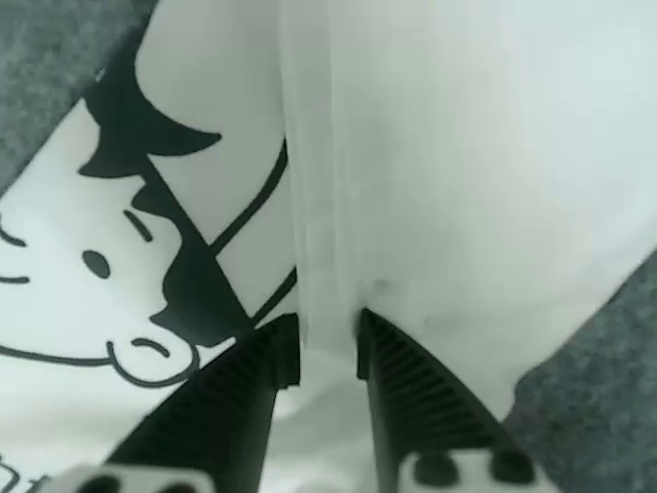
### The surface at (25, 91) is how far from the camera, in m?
Roughly 0.120 meters

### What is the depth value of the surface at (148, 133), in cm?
Roughly 12.5 centimeters

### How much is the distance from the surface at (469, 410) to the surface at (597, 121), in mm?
Roughly 81 millimeters

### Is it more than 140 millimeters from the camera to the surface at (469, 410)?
Nope

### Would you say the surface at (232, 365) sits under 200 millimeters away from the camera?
Yep

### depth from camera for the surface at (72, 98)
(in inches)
Roughly 4.7 inches

